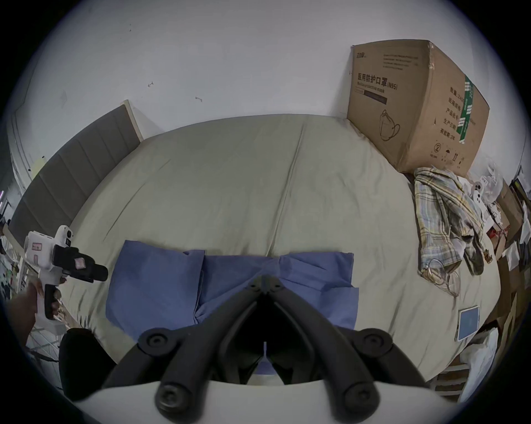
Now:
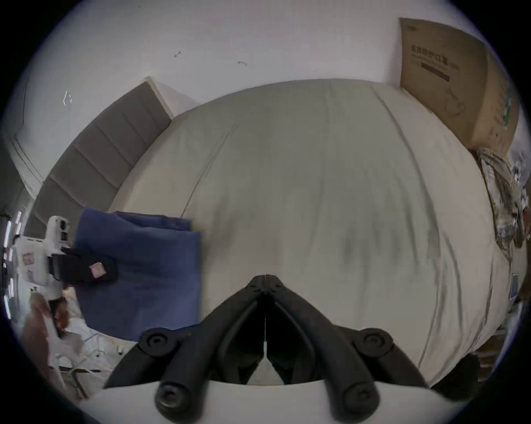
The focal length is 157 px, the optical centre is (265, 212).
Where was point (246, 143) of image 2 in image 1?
[164, 174]
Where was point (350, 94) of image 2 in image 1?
[273, 126]
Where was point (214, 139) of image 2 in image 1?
[151, 168]
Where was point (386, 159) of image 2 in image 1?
[249, 184]
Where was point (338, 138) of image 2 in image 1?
[221, 169]
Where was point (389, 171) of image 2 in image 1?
[244, 194]
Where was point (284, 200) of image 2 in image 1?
[160, 215]
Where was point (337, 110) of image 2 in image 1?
[243, 144]
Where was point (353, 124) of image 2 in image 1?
[245, 155]
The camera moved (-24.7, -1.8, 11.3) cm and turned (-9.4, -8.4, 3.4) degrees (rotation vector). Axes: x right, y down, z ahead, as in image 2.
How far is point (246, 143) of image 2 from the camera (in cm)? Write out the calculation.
Match in image 1: (164, 174)
Lens distortion: too large to triangulate
Estimated depth ≈ 38.0 cm
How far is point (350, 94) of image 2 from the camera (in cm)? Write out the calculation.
Match in image 1: (273, 126)
Lens distortion: too large to triangulate
Estimated depth ≈ 45.8 cm
